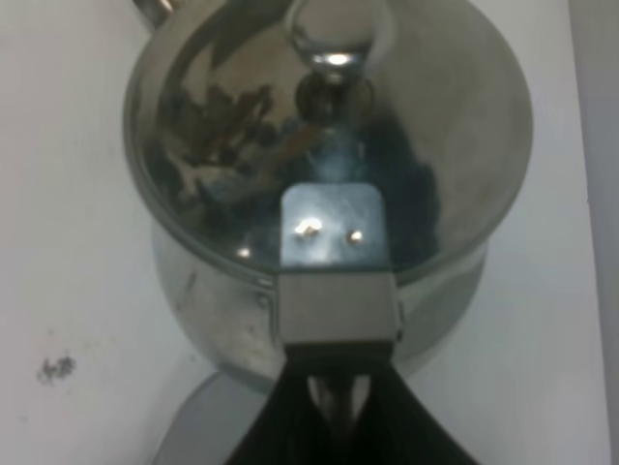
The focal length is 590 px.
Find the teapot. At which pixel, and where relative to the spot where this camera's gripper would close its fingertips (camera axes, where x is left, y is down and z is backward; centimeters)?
(329, 165), offset (-0.1, -4.4, -0.2)

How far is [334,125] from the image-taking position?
12.4cm

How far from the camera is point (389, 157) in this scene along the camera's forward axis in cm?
12.5

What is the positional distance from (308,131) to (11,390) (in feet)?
0.40

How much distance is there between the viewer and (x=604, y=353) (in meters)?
0.35

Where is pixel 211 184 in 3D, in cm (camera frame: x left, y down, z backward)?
(2.1, -1.0, -12.5)

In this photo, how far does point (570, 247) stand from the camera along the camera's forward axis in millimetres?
311

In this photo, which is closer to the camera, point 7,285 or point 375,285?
point 375,285

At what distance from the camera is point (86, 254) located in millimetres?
188

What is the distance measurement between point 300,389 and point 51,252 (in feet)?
0.40

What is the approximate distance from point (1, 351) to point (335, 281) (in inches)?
5.15

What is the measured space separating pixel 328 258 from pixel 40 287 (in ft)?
0.41

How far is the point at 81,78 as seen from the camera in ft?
0.62

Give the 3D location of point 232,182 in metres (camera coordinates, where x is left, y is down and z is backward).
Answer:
(0.017, -0.011, -0.124)

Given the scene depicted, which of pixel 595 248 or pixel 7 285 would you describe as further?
pixel 595 248

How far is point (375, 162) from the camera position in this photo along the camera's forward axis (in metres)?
0.12

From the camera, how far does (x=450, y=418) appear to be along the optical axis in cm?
26.4

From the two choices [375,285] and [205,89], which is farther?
[205,89]
